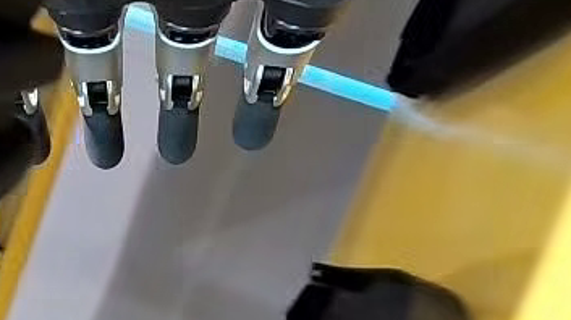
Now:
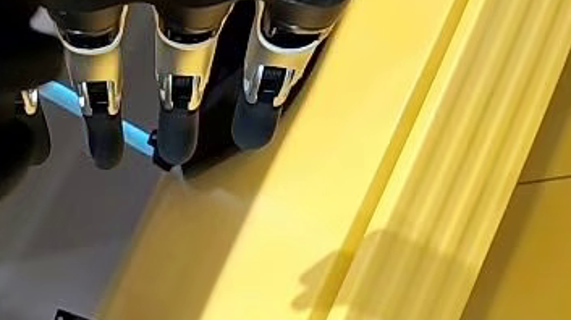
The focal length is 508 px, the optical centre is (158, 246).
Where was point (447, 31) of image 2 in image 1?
out of view
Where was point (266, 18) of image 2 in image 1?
on the gripper
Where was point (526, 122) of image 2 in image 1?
out of view
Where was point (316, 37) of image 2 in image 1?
on the gripper
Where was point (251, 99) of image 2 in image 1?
on the gripper
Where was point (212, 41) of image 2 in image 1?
on the gripper
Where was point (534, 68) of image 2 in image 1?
out of view
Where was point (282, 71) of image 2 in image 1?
on the gripper
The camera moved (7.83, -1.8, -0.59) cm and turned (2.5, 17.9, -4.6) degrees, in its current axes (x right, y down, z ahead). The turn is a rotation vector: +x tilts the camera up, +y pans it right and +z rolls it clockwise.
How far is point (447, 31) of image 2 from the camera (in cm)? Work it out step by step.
Match in image 1: out of view, so can't triangulate
Estimated depth ≈ 20.7 cm
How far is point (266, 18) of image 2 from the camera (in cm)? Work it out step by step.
Match in image 1: it moves with the camera, so can't triangulate
Estimated depth ≈ 12.5 cm
